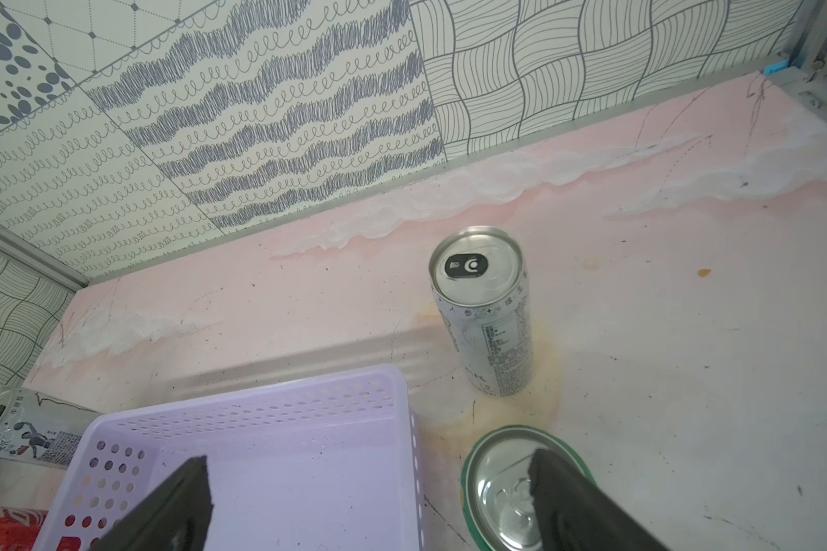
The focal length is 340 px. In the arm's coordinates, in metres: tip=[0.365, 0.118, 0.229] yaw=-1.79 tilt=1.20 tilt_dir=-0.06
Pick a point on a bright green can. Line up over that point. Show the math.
Bright green can: at (496, 501)
Spot straight below the gripper: (480, 546)
Gap right in the picture ≈ 0.024 m
Gap up in the picture ≈ 0.007 m
Picture right, in the arm's axes = (cos(yaw), sin(yaw)) = (cos(-1.79), sin(-1.79)) = (-0.217, -0.976)
Picture up, in the arm's axes = (-sin(yaw), cos(yaw)) = (0.976, -0.217)
Move = gap right * picture right + gap up * picture up = 0.024 * (-0.217, -0.976) + 0.007 * (0.976, -0.217) = (0.002, -0.025) m
New position = tip + move = (0.365, 0.118) + (0.002, -0.025) = (0.367, 0.093) m
Distance to move = sqrt(0.002^2 + (-0.025)^2) = 0.025 m
Lined up before moving (within 0.02 m)? 0.025 >= 0.02, so no
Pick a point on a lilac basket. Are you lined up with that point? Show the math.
Lilac basket: at (308, 445)
Spot straight below the gripper: (480, 546)
Gap right in the picture ≈ -0.148 m
Gap up in the picture ≈ 0.077 m
Picture right, in the arm's axes = (cos(yaw), sin(yaw)) = (cos(-1.79), sin(-1.79)) = (-0.217, -0.976)
Picture up, in the arm's axes = (-sin(yaw), cos(yaw)) = (0.976, -0.217)
Move = gap right * picture right + gap up * picture up = -0.148 * (-0.217, -0.976) + 0.077 * (0.976, -0.217) = (0.107, 0.128) m
New position = tip + move = (0.365, 0.118) + (0.107, 0.128) = (0.472, 0.246) m
Distance to move = sqrt(0.107^2 + 0.128^2) = 0.167 m
Lined up (within 0.02 m)? 0.167 >= 0.02, so no
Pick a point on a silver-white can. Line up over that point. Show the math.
Silver-white can: at (479, 277)
Spot straight below the gripper: (480, 546)
Gap right in the picture ≈ 0.041 m
Gap up in the picture ≈ 0.105 m
Picture right, in the arm's axes = (cos(yaw), sin(yaw)) = (cos(-1.79), sin(-1.79)) = (-0.217, -0.976)
Picture up, in the arm's axes = (-sin(yaw), cos(yaw)) = (0.976, -0.217)
Move = gap right * picture right + gap up * picture up = 0.041 * (-0.217, -0.976) + 0.105 * (0.976, -0.217) = (0.094, -0.063) m
New position = tip + move = (0.365, 0.118) + (0.094, -0.063) = (0.459, 0.055) m
Distance to move = sqrt(0.094^2 + (-0.063)^2) = 0.113 m
Lined up before moving (within 0.02 m)? 0.113 >= 0.02, so no
